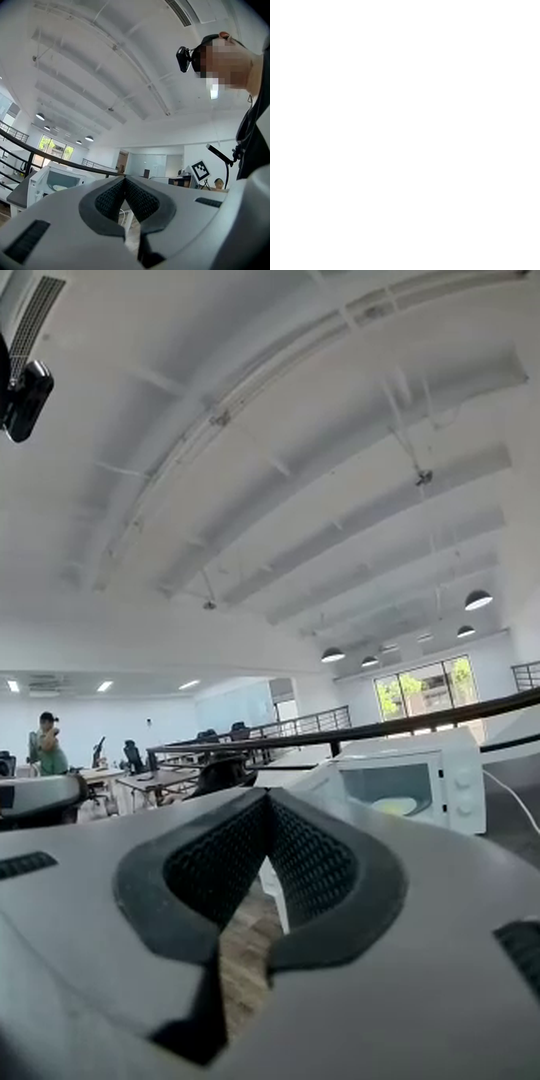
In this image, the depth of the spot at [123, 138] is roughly 4.4 metres.
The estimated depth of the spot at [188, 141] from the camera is 2.4 metres.
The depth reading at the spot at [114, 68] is 2.0 metres.
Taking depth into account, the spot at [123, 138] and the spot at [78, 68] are 3.8 metres apart.
